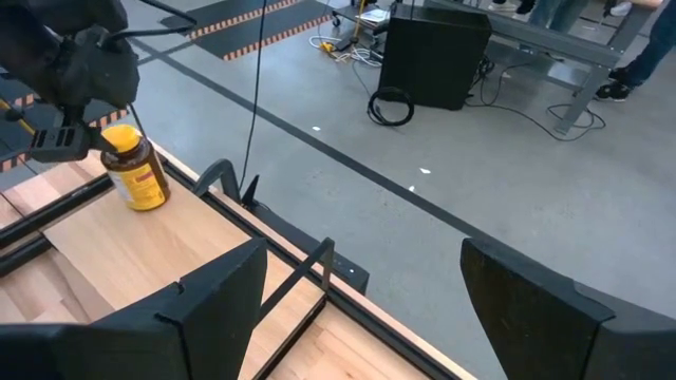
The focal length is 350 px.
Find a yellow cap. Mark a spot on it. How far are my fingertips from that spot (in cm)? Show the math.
Where the fingertips would meet: at (368, 249), depth ≈ 10.9 cm
Yellow cap: at (120, 135), depth ≈ 48.8 cm
Ahead = object depth - fingertip depth = 48.8 - 10.9 = 37.9 cm
Right of the fingertips ≈ -31.6 cm
Down from the fingertips ≈ -9.8 cm
Total distance = sqrt(ahead^2 + right^2 + down^2) = sqrt(37.9^2 + (-31.6)^2 + (-9.8)^2) = 50.3 cm
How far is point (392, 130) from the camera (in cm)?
223.4
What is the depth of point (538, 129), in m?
2.34
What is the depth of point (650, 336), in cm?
5.1
